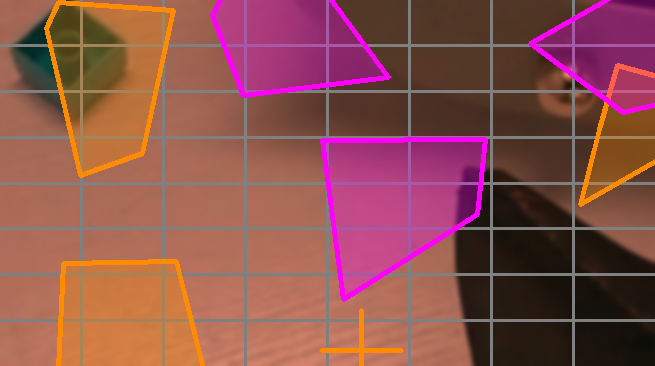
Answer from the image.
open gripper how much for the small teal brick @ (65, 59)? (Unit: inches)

1.5 in

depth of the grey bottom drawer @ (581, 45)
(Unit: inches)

14.3 in

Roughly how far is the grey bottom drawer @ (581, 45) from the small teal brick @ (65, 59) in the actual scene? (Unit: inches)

7.3 in

